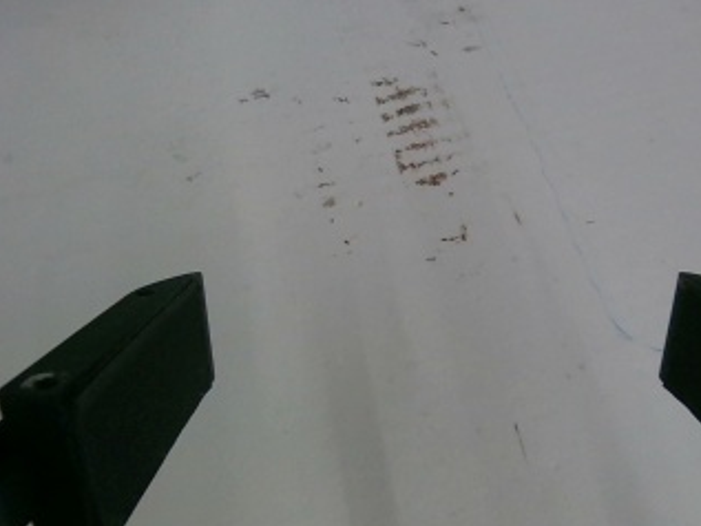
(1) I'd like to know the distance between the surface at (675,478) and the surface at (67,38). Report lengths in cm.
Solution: Straight line: 37 cm.
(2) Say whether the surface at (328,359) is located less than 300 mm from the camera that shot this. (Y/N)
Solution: Y
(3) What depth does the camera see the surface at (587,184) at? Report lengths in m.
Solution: About 0.25 m from the camera.
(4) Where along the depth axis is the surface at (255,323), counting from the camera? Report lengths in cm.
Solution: I'd say 22 cm.
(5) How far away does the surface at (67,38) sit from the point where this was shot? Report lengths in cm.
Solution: That's 27 cm.
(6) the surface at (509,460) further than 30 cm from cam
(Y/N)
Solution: N
